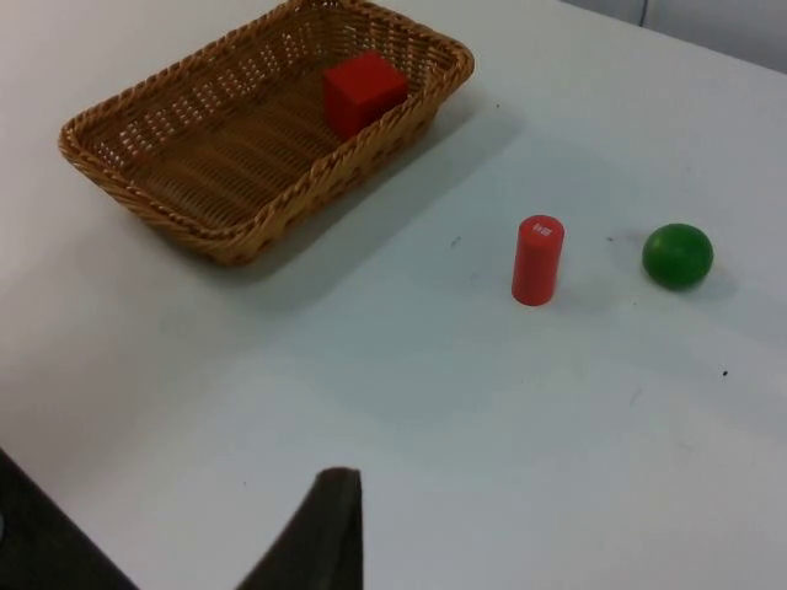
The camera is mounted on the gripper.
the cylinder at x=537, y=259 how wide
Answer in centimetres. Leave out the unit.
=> 2.8
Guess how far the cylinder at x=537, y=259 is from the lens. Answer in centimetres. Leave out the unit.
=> 47.5
